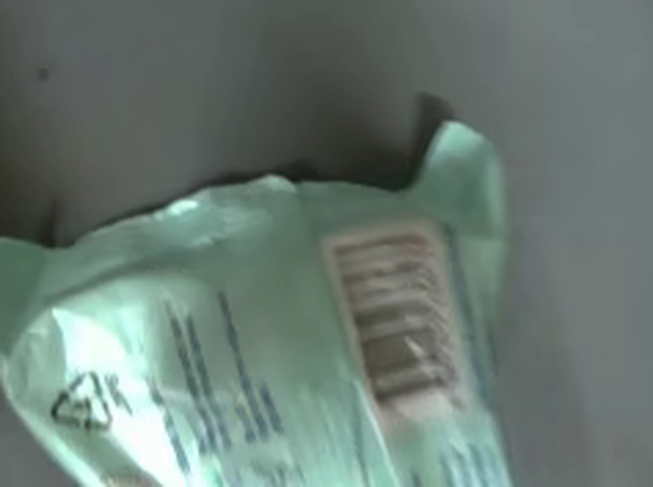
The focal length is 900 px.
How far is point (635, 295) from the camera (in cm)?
15.6
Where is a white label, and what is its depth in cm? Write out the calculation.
Position in the image: (387, 260)
Edge pixels: (378, 228), (430, 417)
Apparent span = √((430 − 378)² + (417 − 228)²) = 196 px
True span ≈ 2.9 cm
Depth = focal length × true span / apparent span = 900 × 2.9 / 196 = 13.3 cm
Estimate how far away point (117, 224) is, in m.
0.145
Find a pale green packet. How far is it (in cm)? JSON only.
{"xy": [268, 427], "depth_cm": 13.0}
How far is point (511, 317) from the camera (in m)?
0.156
